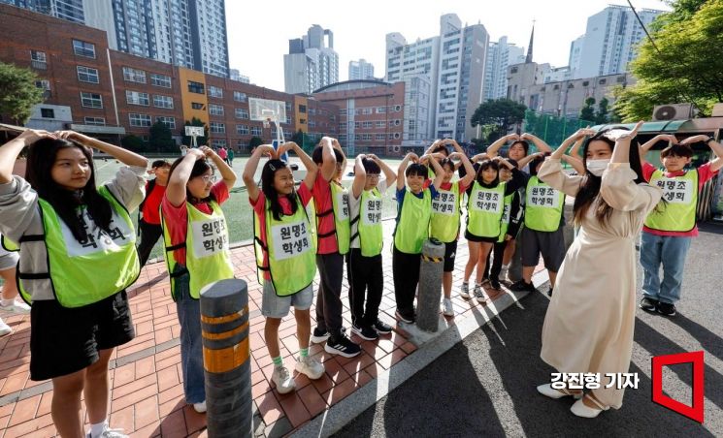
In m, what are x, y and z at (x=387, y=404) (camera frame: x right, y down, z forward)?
(0.22, 1.55, 2.65)

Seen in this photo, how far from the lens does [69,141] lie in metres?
1.88

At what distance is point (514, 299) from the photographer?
15.0 ft

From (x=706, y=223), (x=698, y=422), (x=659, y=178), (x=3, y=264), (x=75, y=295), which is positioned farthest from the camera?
(x=706, y=223)

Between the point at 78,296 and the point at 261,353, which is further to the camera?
the point at 261,353

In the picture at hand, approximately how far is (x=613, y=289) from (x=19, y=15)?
50.0m

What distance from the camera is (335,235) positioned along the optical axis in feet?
10.1

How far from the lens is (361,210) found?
3.28m

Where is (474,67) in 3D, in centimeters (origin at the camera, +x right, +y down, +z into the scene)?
(2822, -3808, 7956)

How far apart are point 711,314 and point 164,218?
6.48 metres

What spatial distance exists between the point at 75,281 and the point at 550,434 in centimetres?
335

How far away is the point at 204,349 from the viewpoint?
5.41ft

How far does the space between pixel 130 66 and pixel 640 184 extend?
4909cm

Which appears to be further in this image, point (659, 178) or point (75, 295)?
point (659, 178)

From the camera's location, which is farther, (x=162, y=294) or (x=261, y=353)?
(x=162, y=294)

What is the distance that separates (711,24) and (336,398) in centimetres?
1844

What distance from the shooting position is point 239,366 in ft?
5.69

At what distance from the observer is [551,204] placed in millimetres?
4336

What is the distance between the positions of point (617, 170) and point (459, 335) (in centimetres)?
235

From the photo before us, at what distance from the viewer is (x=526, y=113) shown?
65.4 feet

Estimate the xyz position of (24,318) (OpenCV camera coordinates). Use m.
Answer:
(-3.99, 1.18, 3.76)

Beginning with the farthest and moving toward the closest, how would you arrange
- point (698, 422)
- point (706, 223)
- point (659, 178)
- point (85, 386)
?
1. point (706, 223)
2. point (659, 178)
3. point (698, 422)
4. point (85, 386)

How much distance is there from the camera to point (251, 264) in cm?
558
